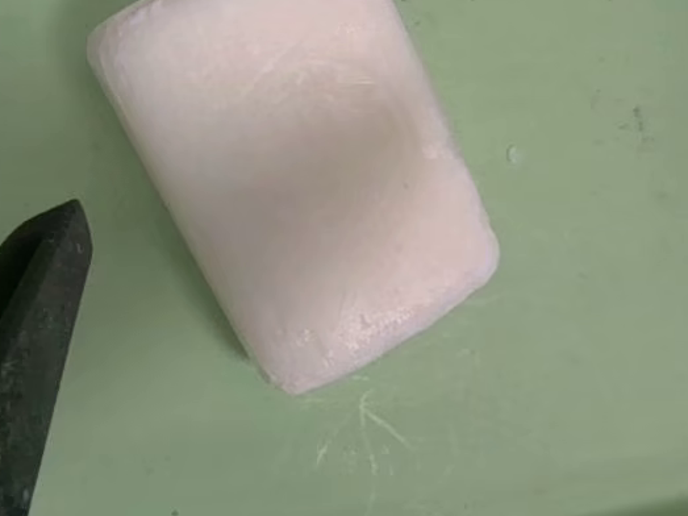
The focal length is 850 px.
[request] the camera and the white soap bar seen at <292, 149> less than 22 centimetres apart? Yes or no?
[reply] yes
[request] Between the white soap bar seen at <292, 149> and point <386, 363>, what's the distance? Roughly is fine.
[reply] about 7 centimetres
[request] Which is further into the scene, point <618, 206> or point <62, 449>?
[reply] point <618, 206>
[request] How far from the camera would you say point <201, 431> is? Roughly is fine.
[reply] about 20 centimetres
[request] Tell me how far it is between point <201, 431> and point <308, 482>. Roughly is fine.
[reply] about 3 centimetres
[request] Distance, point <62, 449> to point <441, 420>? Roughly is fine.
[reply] about 9 centimetres
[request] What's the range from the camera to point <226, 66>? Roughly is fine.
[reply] about 17 centimetres
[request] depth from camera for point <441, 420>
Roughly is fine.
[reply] about 22 centimetres
